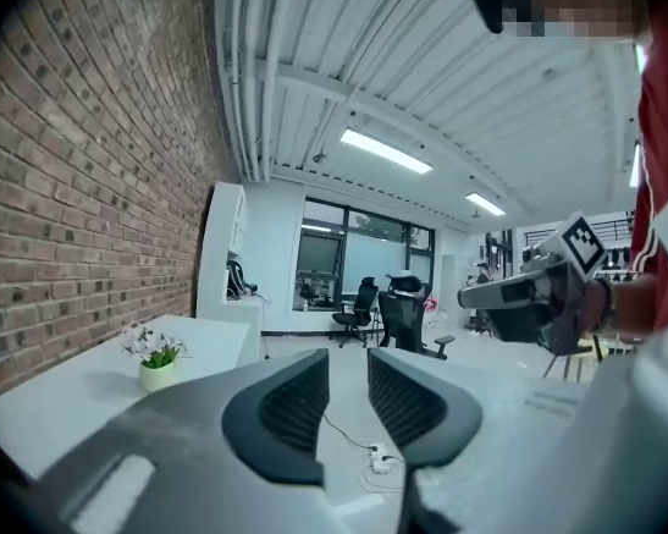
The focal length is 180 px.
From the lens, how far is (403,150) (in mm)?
1700

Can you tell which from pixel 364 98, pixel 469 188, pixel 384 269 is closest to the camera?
pixel 364 98

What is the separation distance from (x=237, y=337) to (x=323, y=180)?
2.961 m

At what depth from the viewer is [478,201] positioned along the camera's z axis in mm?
2341

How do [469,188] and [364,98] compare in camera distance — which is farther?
[469,188]

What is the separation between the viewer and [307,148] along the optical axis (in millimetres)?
2375

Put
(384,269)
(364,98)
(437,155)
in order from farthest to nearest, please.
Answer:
(384,269)
(437,155)
(364,98)

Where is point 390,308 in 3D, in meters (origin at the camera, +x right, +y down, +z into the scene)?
(0.468, 0.353, 1.490)

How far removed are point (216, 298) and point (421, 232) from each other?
4463 millimetres

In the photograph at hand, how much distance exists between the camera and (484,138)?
1498mm

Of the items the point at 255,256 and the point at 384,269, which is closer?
the point at 255,256

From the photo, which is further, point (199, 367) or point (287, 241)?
point (287, 241)

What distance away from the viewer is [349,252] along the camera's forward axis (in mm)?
3681

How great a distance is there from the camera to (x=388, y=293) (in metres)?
1.500

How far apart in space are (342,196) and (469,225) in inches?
147.17

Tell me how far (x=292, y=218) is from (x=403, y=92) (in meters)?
2.424

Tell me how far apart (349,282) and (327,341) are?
123.7 centimetres

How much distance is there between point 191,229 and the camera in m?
1.307

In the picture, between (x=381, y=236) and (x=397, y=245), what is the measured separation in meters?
0.475

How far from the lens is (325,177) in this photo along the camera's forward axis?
313.5cm

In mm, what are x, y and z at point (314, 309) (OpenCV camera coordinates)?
(-364, 797, 3387)

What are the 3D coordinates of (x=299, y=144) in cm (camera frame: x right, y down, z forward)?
(-51.0, -174.5, 231.0)

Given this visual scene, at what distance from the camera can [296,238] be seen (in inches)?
121.91
